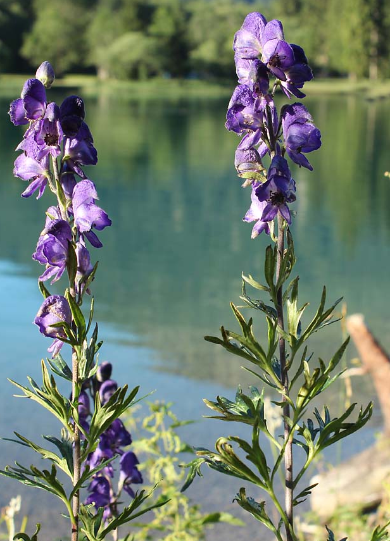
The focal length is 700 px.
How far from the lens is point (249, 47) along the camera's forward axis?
1476mm

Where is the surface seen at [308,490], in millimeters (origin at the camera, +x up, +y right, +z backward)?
(-459, 237, -1473)

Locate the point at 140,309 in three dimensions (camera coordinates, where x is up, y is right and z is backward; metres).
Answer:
(-0.42, -0.59, -7.52)

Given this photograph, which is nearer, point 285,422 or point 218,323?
point 285,422

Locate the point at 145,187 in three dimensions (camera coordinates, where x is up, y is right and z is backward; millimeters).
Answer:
(1841, -1089, -15530)

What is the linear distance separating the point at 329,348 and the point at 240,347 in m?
4.72

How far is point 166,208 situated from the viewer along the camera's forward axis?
13506 millimetres

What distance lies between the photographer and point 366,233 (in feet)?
38.7

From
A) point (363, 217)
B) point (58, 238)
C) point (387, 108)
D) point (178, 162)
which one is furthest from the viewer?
point (387, 108)

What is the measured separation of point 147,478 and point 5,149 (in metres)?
19.5

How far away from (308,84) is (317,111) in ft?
90.9

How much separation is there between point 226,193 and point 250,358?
13.7m

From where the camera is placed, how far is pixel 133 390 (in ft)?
4.49

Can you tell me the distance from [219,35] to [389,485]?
8168 centimetres

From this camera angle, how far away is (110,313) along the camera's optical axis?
7.33 m

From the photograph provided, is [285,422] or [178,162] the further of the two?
[178,162]

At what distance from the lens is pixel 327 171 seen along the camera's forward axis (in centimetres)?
1839

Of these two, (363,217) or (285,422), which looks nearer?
(285,422)

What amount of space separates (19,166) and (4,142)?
77.5ft

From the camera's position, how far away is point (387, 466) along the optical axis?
3872mm

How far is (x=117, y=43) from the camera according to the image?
74959 mm

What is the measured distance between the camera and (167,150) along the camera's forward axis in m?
22.1

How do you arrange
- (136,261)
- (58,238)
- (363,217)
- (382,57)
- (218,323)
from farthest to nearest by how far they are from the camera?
(382,57)
(363,217)
(136,261)
(218,323)
(58,238)
